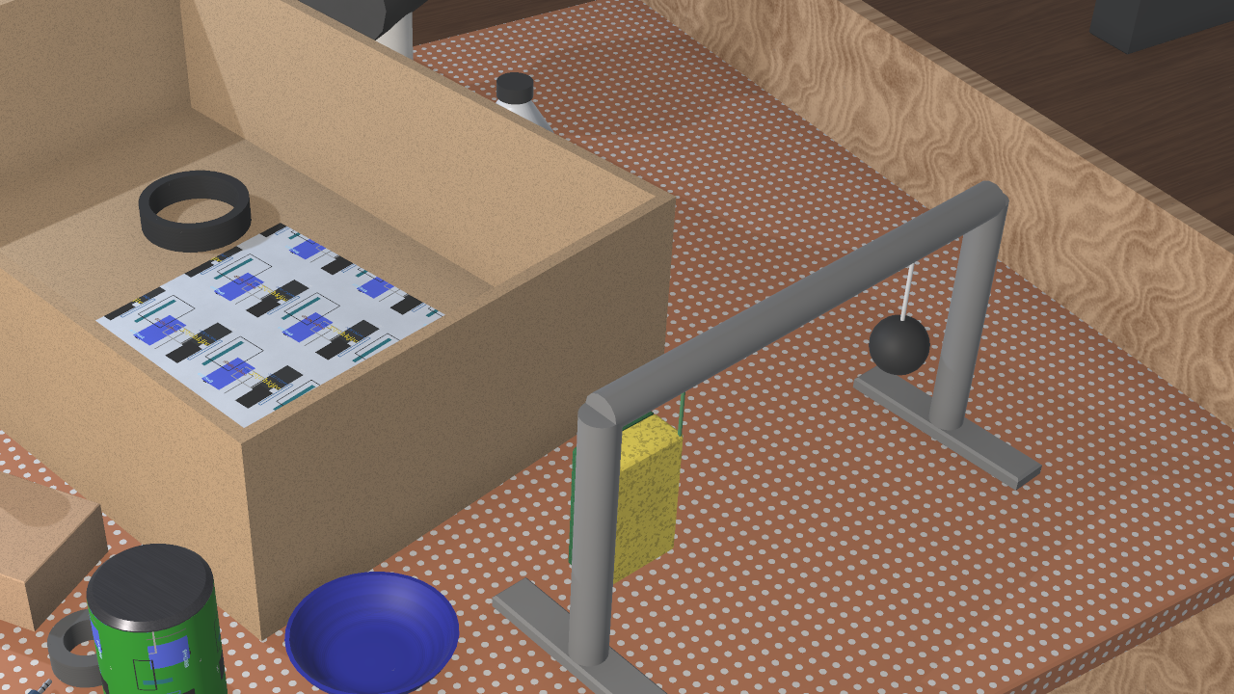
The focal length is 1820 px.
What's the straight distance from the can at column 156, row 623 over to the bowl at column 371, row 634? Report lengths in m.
0.18 meters
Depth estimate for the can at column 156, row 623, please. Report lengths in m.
1.06 meters
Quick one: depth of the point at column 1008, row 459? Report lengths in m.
1.36 meters
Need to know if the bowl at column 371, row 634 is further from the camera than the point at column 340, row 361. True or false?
false
